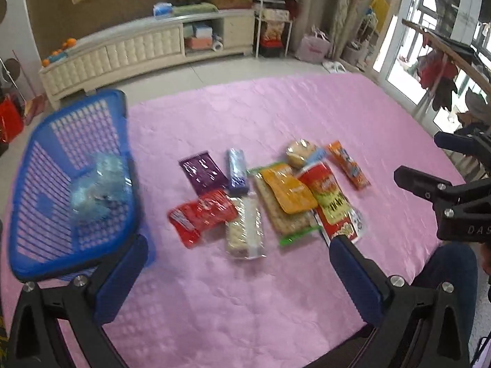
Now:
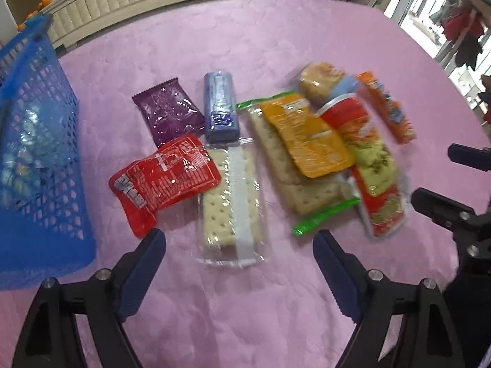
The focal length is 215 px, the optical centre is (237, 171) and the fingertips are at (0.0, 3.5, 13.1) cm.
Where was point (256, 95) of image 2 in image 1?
[258, 164]
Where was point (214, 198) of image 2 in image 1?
[234, 224]
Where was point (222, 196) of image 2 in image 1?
[239, 223]
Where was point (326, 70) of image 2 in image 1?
[304, 147]
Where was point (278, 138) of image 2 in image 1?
[271, 192]
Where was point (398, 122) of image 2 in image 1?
[354, 176]
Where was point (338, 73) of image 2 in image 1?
[311, 148]
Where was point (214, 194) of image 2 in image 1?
[234, 222]
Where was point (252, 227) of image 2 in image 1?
[256, 240]
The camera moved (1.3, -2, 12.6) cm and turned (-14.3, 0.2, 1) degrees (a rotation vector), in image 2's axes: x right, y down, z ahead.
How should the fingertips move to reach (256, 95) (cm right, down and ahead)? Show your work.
In image 1: (258, 164)
Lens distortion: too large to triangulate
Estimated depth ≈ 20.8 cm
Right of the camera ≈ 1.9 cm
Down from the camera ≈ -7.8 cm
From the fingertips = (right, down, depth) - fingertips = (1.9, -7.8, 20.8) - (0.0, 3.5, 13.1) = (1.9, -11.3, 7.7) cm
Between the fingers? no
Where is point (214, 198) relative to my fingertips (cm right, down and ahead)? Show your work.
In image 1: (234, 224)
Lens distortion: small
Corrected for the turn = (234, 224) rotated by (14.3, -0.2, -1) degrees = (234, 169)
Disparity in y = 169 - 198 = -29 px
Pixels from centre = 169 - 171 = -2 px
Depth = (focal length × move down - pixels from centre × move ahead) / disparity = (215 × (-2) - (-2) × 12.6) / (-29) = (-430 - (-25.2)) / (-29) = -404.8 / (-29) = 14.0 cm
Right of the camera = (x - centre x) × depth / focal length = (214 - 237) × 14.0 / 215 = -1.5 cm
Down from the camera = (y - centre y) × depth / focal length = (198 - 171) × 14.0 / 215 = 1.8 cm
From the fingertips = (right, down, depth) - fingertips = (-1.5, 1.8, 14.0) - (0.0, 3.5, 13.1) = (-1.5, -1.7, 0.9) cm
Between the fingers? maybe
